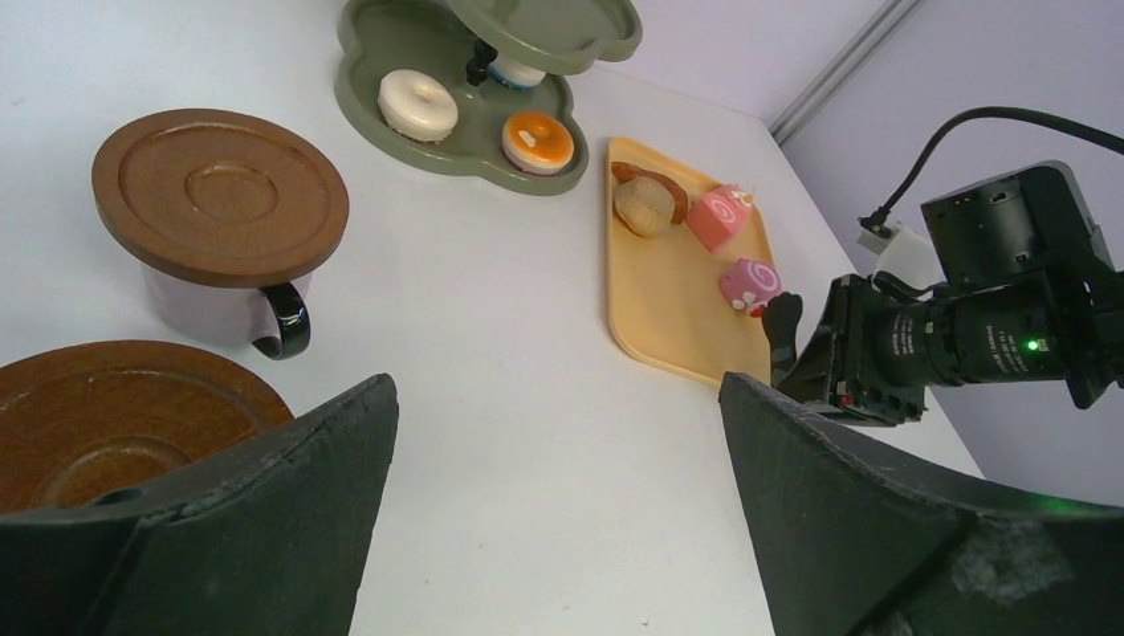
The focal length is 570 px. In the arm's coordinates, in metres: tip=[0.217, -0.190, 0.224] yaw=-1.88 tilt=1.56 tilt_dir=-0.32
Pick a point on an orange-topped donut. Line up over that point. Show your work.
Orange-topped donut: pixel (536, 135)
Going straight down, the gripper lands at: (365, 582)
Gap right in the picture ≈ 0.067 m
Gap up in the picture ≈ 0.396 m
Picture right, in the arm's axes = (cos(yaw), sin(yaw)) = (cos(-1.88), sin(-1.88)) = (-0.304, -0.953)
Picture up, in the arm's axes = (-sin(yaw), cos(yaw)) = (0.953, -0.304)
Move = gap right × picture right + gap up × picture up = 0.067 × (-0.304, -0.953) + 0.396 × (0.953, -0.304) = (0.357, -0.184) m
New position = tip + move = (0.217, -0.190) + (0.357, -0.184) = (0.574, -0.374) m
Distance to move = √(0.357² + (-0.184)²) = 0.402 m
Already lined up (within 0.02 m)? 0.402 ≥ 0.02, so no
